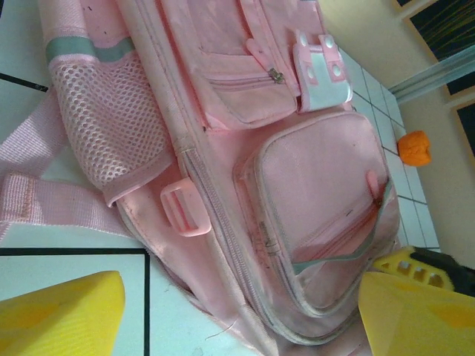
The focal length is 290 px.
On the wrist cam picture, the backpack @ 215,131 is away from where the fingers aim, vertically, by 1.2 centimeters up.
Right now, the pink strap @ 32,200 is 13.5 centimeters from the gripper tips.
The axial distance from the jaws to the backpack @ 215,131 is 12.7 centimeters.
From the hand's current position, the glossy pink plastic buckle @ 183,205 is to the left.
Horizontally, the backpack @ 215,131 is offset from the gripper to the left.
